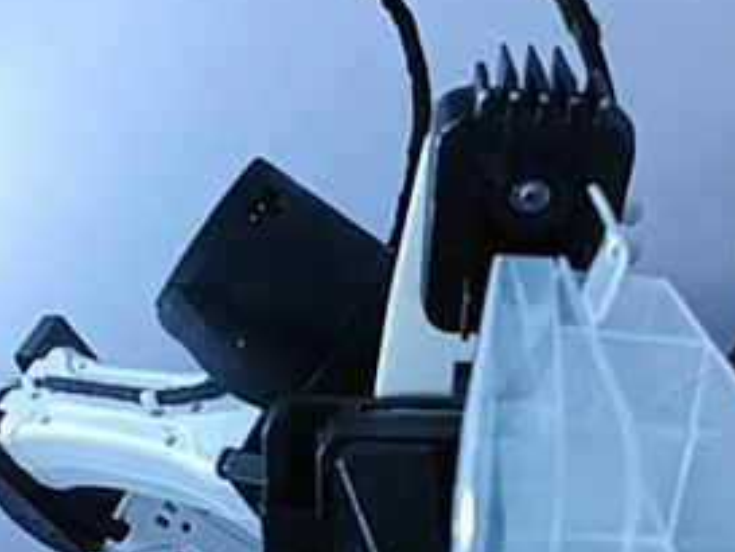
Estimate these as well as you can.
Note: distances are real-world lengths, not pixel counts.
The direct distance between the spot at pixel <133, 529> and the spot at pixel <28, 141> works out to 36 cm.
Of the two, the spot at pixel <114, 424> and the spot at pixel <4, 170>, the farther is the spot at pixel <4, 170>.
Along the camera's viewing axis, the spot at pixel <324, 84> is 73 cm out.
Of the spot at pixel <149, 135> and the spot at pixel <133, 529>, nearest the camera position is the spot at pixel <133, 529>.
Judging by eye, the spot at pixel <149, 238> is 74 cm from the camera.
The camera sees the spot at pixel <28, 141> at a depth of 72 cm.
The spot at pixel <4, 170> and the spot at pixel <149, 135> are 13 cm apart.
